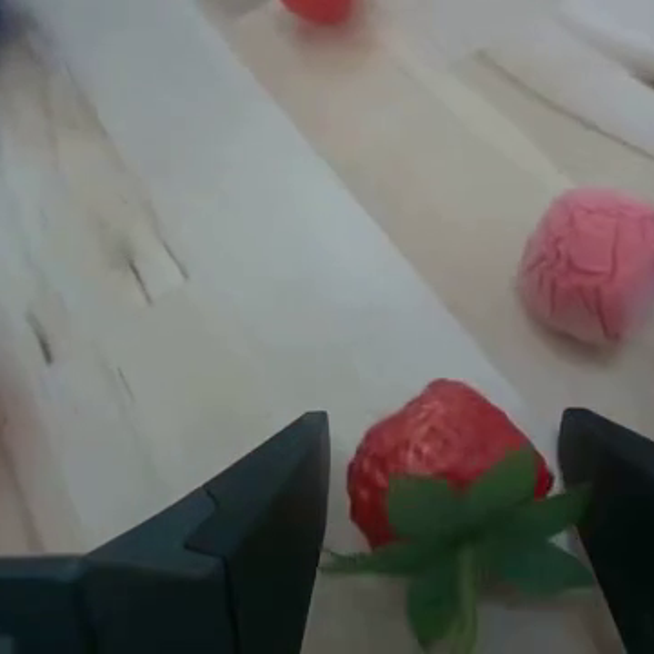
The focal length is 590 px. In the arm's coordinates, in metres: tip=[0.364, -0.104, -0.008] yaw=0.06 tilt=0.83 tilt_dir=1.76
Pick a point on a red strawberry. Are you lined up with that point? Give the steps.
Red strawberry: at (433, 460)
Where the gripper would land if lowered vertically: (449, 430)
Offset right in the image: about -0.003 m
Offset up in the image: about -0.010 m
Image right, in the arm's axes = (cos(yaw), sin(yaw)) = (cos(0.06), sin(0.06)) = (0.998, 0.060)
Image up, in the arm's axes = (-sin(yaw), cos(yaw)) = (-0.060, 0.998)
Move = offset right * image right + offset up * image up = -0.003 * (0.998, 0.060) + (-0.010) * (-0.060, 0.998) = (-0.002, -0.010) m
Goal = tip + move = (0.364, -0.104) + (-0.002, -0.010) = (0.362, -0.114) m
Length of the move = sqrt((-0.002)^2 + (-0.010)^2) = 0.010 m
Lined up (within 0.02 m)? 0.010 < 0.02, so yes
